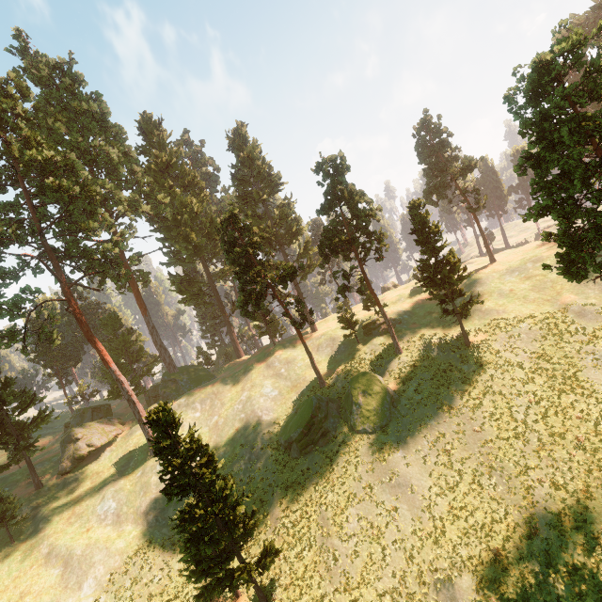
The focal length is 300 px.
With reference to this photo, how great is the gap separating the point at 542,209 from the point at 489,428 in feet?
55.3

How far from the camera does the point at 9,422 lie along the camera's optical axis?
3706 cm

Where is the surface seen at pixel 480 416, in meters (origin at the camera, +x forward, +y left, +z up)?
(25.23, -15.02, -9.66)

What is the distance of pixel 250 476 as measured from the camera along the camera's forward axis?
32.4 metres

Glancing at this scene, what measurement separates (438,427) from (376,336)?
15.4m

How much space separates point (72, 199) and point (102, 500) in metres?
35.4

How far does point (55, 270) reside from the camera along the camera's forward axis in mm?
35500

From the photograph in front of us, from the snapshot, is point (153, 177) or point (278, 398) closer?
point (278, 398)

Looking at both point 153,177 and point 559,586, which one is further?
point 153,177

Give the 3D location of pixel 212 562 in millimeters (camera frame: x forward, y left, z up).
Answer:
(19047, 5625, -16517)

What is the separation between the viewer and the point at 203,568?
19.8 m

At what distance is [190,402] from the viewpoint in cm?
4500

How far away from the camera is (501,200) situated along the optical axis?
75.9 meters

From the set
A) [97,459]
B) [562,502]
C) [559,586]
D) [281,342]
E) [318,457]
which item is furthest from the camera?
[281,342]

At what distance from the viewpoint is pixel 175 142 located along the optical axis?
69500 mm

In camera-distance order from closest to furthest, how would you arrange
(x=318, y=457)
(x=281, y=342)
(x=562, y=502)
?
(x=562, y=502) < (x=318, y=457) < (x=281, y=342)

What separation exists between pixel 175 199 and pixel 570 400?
2447 inches

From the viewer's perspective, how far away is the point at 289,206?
178 ft

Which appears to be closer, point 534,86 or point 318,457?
point 534,86

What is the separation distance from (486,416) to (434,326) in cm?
1473

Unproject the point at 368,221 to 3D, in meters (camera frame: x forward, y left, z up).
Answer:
(32.50, -7.26, 8.58)

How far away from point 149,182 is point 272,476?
166ft

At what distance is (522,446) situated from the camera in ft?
72.7
